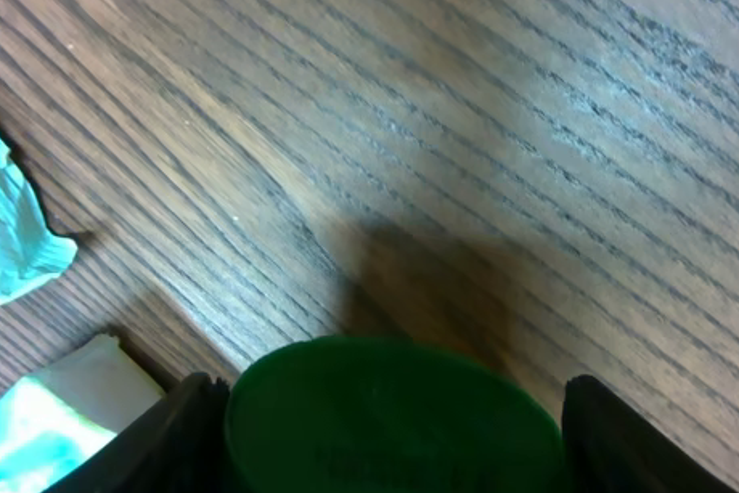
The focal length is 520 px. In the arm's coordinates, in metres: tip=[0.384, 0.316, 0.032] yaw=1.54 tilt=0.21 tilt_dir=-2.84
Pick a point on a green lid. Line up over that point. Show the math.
Green lid: at (371, 421)
Where the gripper would land: (407, 403)
Gap right in the image ~ -0.006 m
Gap up in the image ~ 0.001 m
Image right, in the arm's axes = (cos(yaw), sin(yaw)) = (cos(1.54), sin(1.54)) = (0.031, 1.000)
Image up, in the arm's axes = (-sin(yaw), cos(yaw)) = (-1.000, 0.031)
Move = gap right * image right + gap up * image up = -0.006 * (0.031, 1.000) + 0.001 * (-1.000, 0.031) = (-0.001, -0.006) m
Goal = tip + move = (0.384, 0.316) + (-0.001, -0.006) = (0.383, 0.310) m
Distance to move = sqrt((-0.001)**2 + (-0.006)**2) = 0.006 m
Lined up already (within 0.02 m)? 0.006 < 0.02, so yes
